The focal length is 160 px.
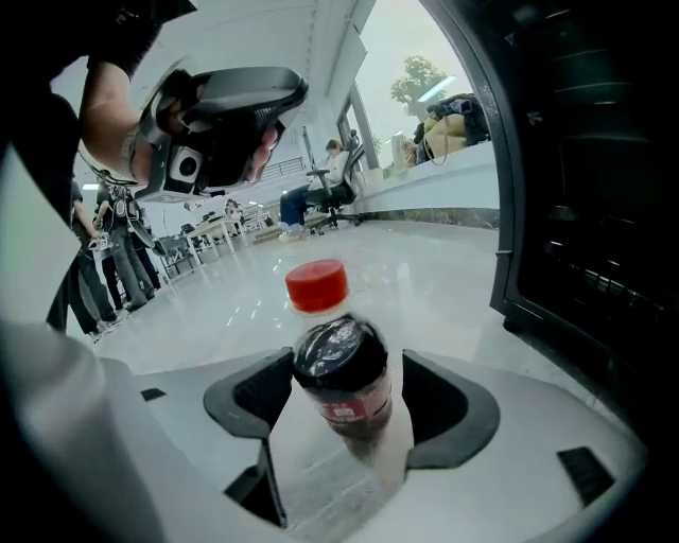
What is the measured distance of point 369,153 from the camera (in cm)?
185.0

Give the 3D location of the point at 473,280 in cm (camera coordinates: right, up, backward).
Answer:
(31.6, -1.8, -32.5)

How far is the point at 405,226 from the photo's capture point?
42.89 inches

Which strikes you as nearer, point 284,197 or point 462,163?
point 462,163

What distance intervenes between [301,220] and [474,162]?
65.15 inches

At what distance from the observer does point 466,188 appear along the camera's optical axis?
25.40 inches

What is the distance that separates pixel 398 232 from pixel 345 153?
1.285 metres

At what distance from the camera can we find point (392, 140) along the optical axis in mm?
992

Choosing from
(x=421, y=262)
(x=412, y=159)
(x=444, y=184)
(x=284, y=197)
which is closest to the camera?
(x=421, y=262)

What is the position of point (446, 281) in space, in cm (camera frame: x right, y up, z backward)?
(25.5, -2.2, -35.7)

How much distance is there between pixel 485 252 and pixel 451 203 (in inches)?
19.97

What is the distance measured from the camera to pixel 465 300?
277mm

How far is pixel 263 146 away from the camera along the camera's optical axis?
11.2cm

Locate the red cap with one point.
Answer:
(315,283)

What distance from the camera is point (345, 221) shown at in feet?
6.323

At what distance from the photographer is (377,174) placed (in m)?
1.745

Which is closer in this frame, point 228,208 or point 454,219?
point 454,219

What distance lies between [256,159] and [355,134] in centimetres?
203.0

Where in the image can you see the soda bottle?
[344, 382]
